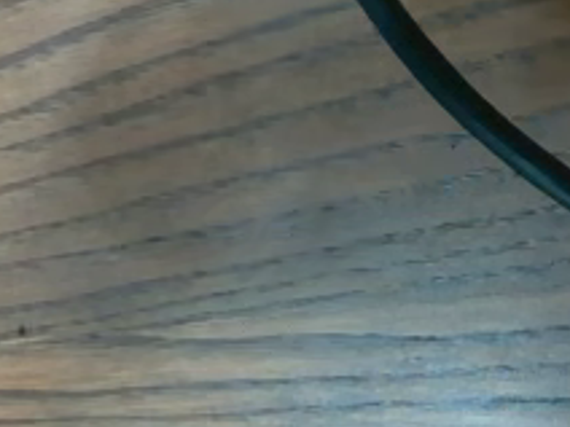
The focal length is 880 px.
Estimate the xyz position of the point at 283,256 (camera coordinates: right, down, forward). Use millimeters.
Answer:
(-1, 8, 161)

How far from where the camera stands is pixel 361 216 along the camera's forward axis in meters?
0.155

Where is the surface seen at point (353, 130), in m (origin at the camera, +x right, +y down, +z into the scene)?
(0.011, -0.014, 0.149)

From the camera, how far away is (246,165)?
155 mm

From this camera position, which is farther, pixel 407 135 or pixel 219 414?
pixel 219 414

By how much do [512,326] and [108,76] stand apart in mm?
84

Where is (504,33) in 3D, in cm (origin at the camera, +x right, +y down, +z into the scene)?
(3.4, -2.8, 13.9)

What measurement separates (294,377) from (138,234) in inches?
1.60

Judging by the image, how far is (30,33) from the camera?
15.3cm

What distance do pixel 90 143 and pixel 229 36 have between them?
3.4 cm

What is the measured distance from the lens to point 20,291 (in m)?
0.175

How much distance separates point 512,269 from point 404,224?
0.020 meters

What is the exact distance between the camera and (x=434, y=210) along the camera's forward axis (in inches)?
6.01

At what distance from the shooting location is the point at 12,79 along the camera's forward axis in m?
0.157

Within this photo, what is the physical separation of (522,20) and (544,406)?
0.070 m

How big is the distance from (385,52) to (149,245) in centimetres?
5.8

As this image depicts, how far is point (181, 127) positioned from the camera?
0.155 m

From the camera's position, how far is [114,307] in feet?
0.566

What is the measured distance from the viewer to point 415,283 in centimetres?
15.9
